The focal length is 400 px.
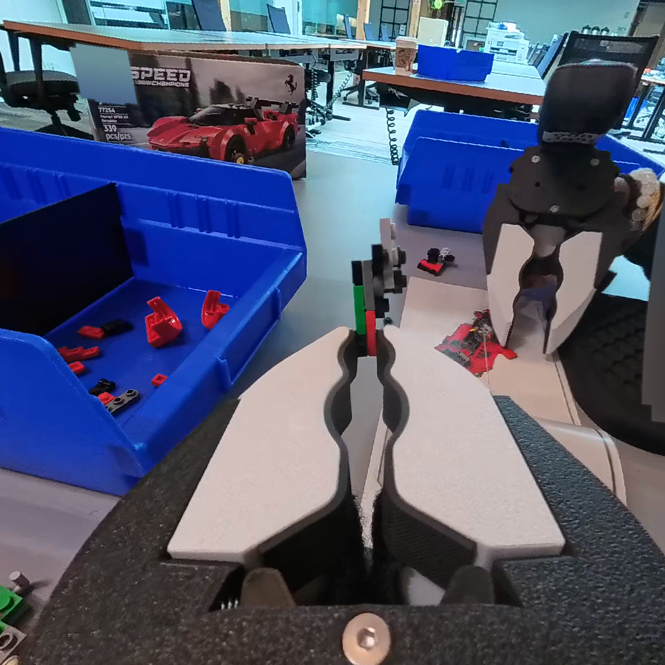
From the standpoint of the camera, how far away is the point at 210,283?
0.346 metres

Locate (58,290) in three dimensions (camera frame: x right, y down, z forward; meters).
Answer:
(-0.182, -0.027, 0.295)

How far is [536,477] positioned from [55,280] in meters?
0.317

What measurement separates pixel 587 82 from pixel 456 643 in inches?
10.82

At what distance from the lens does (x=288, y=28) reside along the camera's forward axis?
15.035ft

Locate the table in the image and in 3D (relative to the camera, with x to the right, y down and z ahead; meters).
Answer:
(345,200), at (0.022, -0.184, 0.585)

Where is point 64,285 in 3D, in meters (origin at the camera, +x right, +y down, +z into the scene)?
(-0.180, -0.030, 0.298)

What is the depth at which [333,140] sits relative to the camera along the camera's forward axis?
4.052m

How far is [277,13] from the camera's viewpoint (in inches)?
174.51

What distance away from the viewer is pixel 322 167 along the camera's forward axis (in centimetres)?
71.3

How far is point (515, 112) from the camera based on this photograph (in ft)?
5.685

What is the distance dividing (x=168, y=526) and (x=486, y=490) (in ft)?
0.181

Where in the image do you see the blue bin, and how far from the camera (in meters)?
(219,362), 0.205 meters

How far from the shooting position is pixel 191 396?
185mm

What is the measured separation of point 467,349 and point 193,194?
0.768 ft

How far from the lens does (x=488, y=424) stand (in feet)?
0.272
